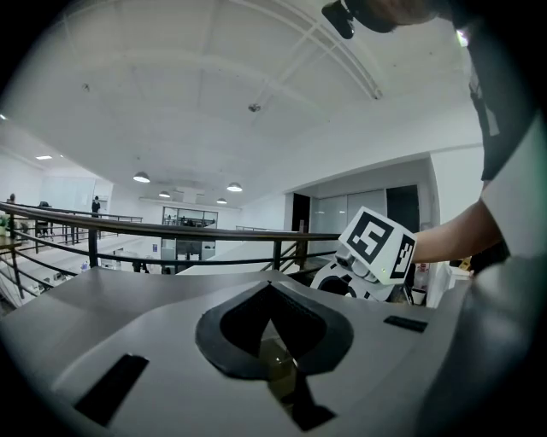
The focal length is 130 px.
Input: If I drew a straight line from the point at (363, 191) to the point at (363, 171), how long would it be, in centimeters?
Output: It's about 196.0 cm.
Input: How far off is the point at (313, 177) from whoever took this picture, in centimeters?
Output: Maybe 281.3 cm.
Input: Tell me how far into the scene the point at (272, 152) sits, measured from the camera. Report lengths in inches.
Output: Roughly 157.7 in.
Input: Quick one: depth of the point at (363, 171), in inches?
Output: Maybe 77.3 in.
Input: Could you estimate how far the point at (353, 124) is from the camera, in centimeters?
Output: 191.6 cm, roughly.
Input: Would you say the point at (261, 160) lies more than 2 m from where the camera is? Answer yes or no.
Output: Yes.
